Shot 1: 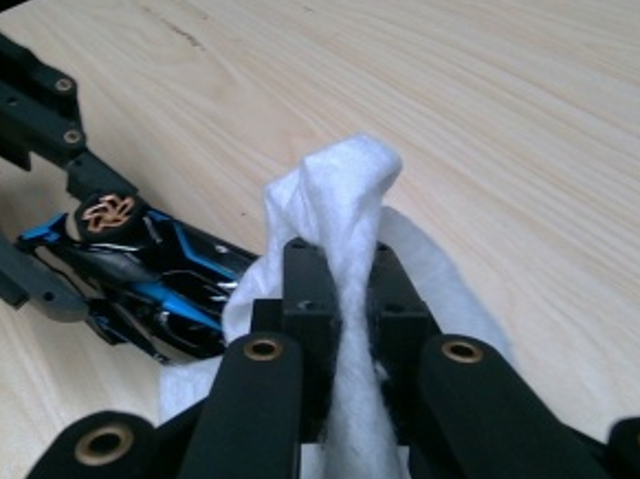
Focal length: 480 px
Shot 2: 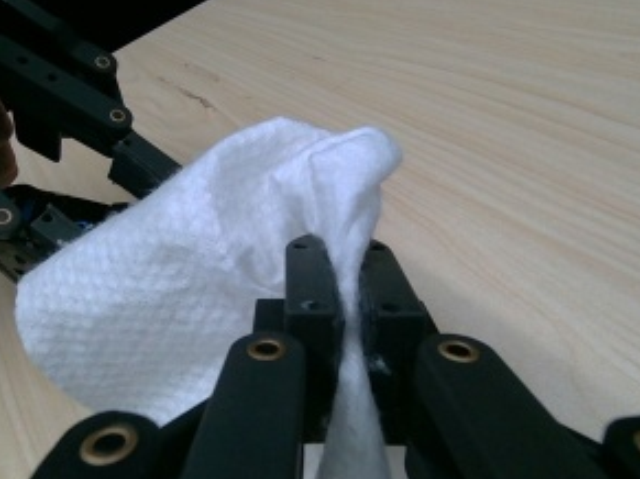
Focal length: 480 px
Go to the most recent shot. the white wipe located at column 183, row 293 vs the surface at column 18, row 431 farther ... surface at column 18, row 431
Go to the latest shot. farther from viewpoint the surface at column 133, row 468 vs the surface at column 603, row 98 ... surface at column 603, row 98
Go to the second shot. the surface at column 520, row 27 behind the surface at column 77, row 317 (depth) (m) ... 0.205
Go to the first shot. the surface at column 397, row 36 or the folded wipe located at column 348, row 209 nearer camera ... folded wipe located at column 348, row 209
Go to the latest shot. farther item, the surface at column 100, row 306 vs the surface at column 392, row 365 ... surface at column 100, row 306
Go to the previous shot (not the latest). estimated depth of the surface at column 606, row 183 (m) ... 0.222
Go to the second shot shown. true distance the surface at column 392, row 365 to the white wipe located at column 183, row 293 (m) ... 0.051
